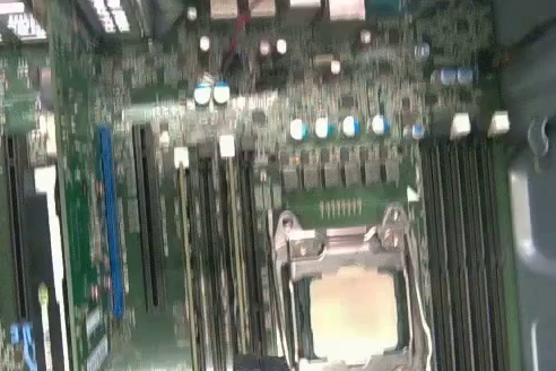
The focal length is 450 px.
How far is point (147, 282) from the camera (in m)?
0.219
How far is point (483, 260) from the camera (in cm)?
22.9
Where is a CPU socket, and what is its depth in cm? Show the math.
Position in the image: (348, 312)
Endpoints: (273, 313), (422, 303)
Apparent size = sqrt((422 - 273)^2 + (313 - 303)^2) = 149 px
Actual size: about 7.6 cm
Distance = focal length * actual size / apparent size = 450 * 7.6 / 149 = 23.0 cm
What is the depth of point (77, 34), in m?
0.178
